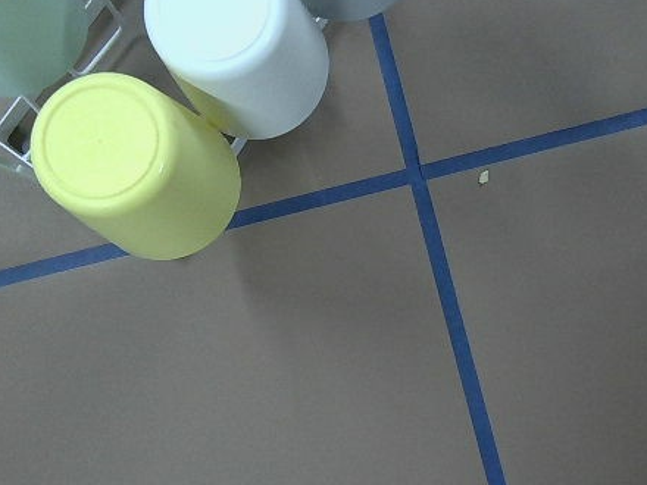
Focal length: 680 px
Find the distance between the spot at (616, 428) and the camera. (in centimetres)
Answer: about 38.2 cm
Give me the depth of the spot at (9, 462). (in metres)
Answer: about 0.419 m
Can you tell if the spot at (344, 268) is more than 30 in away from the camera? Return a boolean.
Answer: false
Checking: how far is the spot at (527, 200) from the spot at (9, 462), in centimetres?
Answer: about 34.5 cm
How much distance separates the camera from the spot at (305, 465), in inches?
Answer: about 15.7 in
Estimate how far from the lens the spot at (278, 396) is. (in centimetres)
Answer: about 40.6 cm
